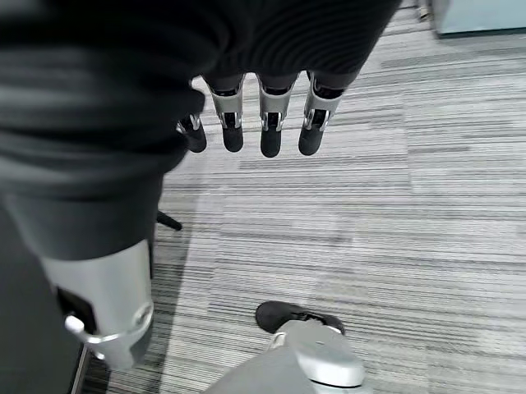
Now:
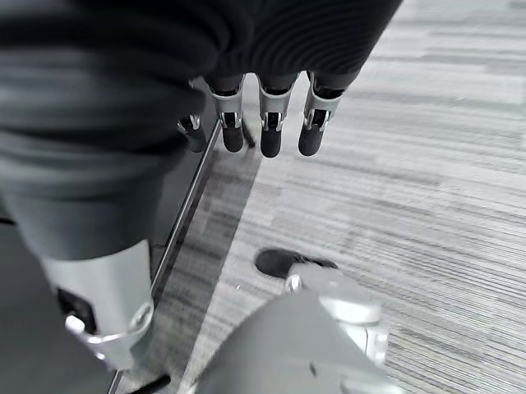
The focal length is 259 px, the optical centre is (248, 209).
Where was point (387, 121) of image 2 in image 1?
[284, 190]
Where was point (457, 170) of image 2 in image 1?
[349, 224]
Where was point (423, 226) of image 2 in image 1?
[333, 283]
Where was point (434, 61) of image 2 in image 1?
hidden
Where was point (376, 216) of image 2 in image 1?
[293, 282]
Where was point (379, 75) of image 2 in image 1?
hidden
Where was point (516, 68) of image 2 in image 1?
[376, 125]
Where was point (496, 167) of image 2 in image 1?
[378, 215]
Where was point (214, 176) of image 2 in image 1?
hidden
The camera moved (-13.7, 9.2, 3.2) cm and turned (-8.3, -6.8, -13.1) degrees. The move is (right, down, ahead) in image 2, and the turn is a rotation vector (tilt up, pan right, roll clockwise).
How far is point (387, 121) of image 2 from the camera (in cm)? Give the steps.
Same point in image 1: (284, 190)
Lens distortion: small
With the camera's turn undone = (284, 190) rotated by (8.3, 6.8, 13.1) degrees = (325, 164)
Disparity in x = 325 - 387 = -62 px
Pixels from centre = 325 - 248 = 77 px
Depth = (focal length * move right - pixels from centre * move ahead) / disparity = (259 * (-13.7) - 77 * 3.2) / (-62) = (-3548.3 - 246.4) / (-62) = -3794.7 / (-62) = 61.2 cm
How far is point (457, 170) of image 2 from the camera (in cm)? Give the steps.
Same point in image 1: (349, 224)
Lens distortion: small
With the camera's turn undone = (349, 224) rotated by (8.3, 6.8, 13.1) degrees = (383, 214)
Disparity in x = 383 - 457 = -74 px
Pixels from centre = 383 - 248 = 135 px
Depth = (focal length * move right - pixels from centre * move ahead) / disparity = (259 * (-13.7) - 135 * 3.2) / (-74) = (-3548.3 - 432) / (-74) = -3980.3 / (-74) = 53.8 cm
